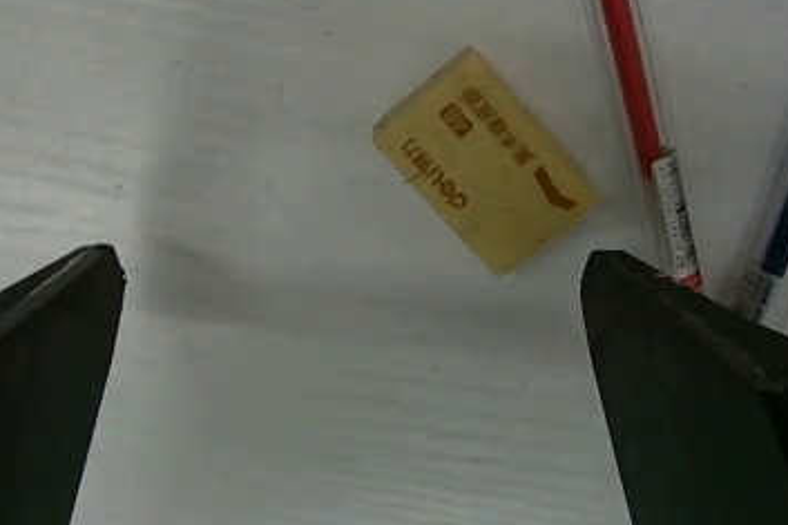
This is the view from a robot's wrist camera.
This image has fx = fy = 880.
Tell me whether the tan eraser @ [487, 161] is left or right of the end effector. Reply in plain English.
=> The side of the gripper that the tan eraser @ [487, 161] is on is the right.
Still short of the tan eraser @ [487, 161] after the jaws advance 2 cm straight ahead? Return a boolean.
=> false
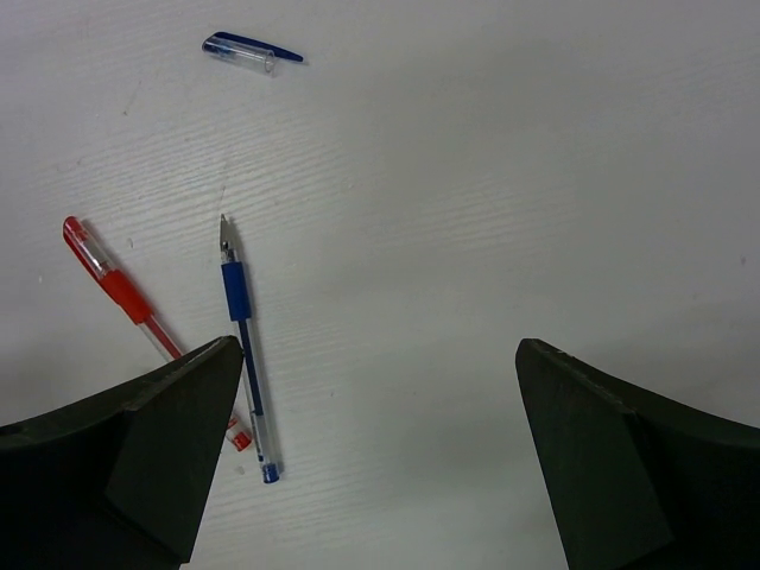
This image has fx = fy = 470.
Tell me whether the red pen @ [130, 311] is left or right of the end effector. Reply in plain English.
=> The side of the gripper that the red pen @ [130, 311] is on is the left.
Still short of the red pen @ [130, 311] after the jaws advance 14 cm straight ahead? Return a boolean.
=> false
